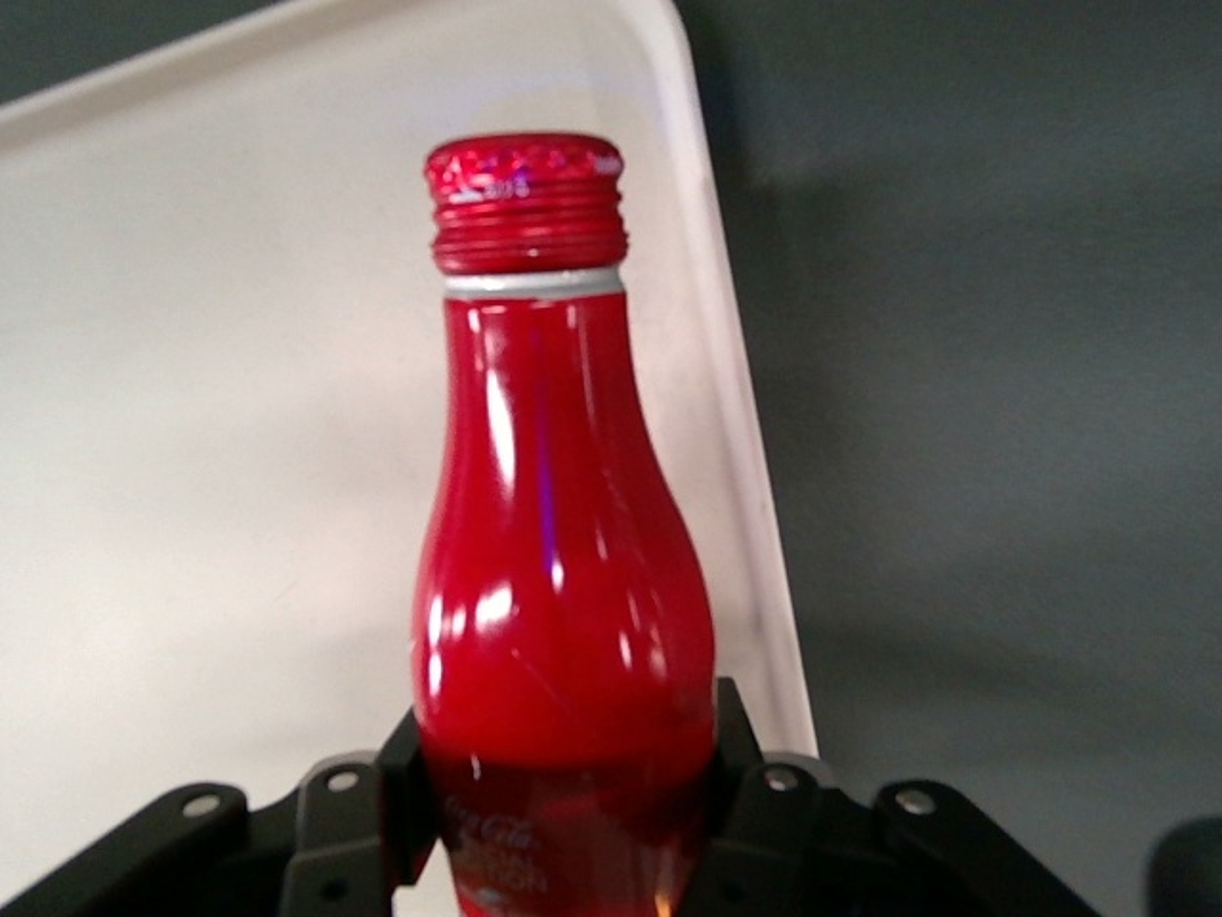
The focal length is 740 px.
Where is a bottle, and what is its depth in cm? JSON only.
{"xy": [562, 621], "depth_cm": 10.3}
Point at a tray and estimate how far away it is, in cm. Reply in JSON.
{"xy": [222, 373], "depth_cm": 19.6}
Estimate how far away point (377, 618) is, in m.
0.203
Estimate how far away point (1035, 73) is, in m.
0.147
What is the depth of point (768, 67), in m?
0.157
